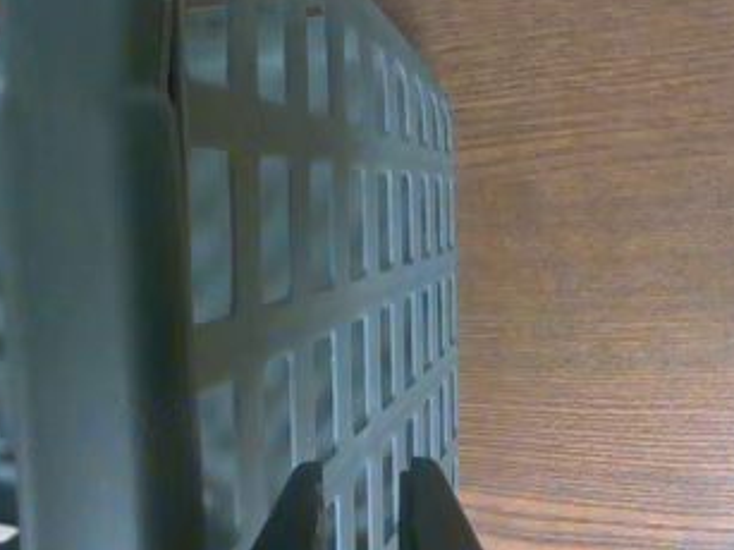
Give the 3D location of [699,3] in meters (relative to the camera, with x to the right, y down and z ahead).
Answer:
(0.132, -0.107, 0.297)

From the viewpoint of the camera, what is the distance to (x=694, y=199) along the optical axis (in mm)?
305

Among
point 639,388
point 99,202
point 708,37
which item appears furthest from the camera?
point 639,388

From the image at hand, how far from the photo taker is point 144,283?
7.4cm

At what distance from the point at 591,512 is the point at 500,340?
80 millimetres

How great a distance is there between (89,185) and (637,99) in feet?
0.92

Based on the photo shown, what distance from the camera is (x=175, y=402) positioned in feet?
0.25

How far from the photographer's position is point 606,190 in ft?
1.04

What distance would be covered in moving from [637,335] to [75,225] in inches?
11.17

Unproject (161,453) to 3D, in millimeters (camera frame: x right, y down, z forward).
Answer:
(-20, 17, 75)

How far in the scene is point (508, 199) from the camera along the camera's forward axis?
1.093ft

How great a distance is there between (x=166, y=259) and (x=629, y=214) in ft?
0.89

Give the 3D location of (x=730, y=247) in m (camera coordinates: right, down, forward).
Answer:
(0.143, -0.011, 0.302)

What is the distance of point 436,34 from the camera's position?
338 millimetres

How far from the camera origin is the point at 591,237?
0.32 metres

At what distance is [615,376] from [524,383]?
0.125ft

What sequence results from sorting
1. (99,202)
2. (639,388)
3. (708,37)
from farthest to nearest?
(639,388) > (708,37) > (99,202)

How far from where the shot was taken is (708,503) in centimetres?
31.5

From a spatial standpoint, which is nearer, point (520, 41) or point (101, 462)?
point (101, 462)

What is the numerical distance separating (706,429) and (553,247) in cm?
9.4

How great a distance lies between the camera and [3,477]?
0.43 meters

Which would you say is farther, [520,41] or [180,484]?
[520,41]

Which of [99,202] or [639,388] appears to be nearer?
[99,202]
